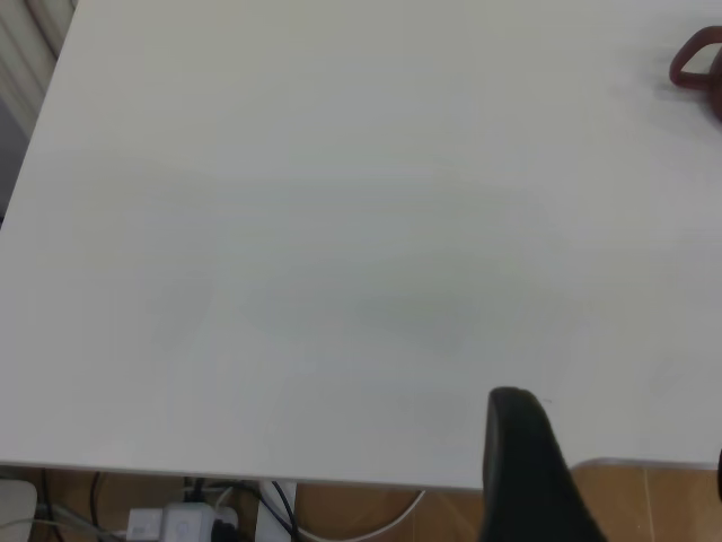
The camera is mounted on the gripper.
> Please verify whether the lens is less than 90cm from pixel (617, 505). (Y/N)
N
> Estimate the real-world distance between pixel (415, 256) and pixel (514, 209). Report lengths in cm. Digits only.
8.8
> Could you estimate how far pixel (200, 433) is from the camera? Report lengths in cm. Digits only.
46.4
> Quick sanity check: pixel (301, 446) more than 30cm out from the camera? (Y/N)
Y
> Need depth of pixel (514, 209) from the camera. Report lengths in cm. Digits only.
53.5
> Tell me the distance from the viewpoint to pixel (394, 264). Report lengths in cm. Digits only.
51.6
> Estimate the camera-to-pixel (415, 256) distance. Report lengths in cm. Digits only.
51.9
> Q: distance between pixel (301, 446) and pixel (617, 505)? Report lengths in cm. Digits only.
82.9
